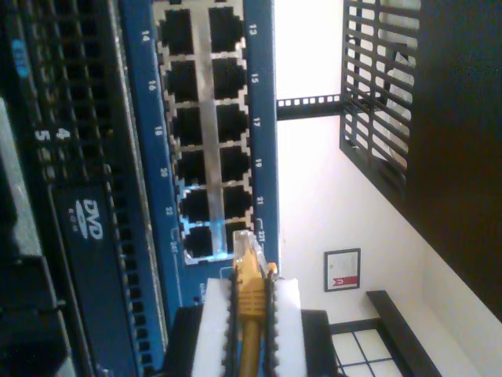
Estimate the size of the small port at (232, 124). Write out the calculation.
Physical size ≈ 1.1 cm
Edges: (230, 105), (234, 140)
Size in pixels = √((234 − 230)² + (140 − 105)²) = 35 px
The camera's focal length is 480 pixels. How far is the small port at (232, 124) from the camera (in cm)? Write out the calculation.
Distance from the camera = focal length × physical size / size in pixels = 480 × 1.1 / 35 = 15.1 cm
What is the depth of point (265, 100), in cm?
15.0
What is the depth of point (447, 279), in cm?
382.7
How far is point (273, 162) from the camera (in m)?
0.16
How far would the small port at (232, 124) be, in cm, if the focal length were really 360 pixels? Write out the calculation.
Distance from the camera = focal length × physical size / size in pixels = 360 × 1.1 / 35 = 11.3 cm
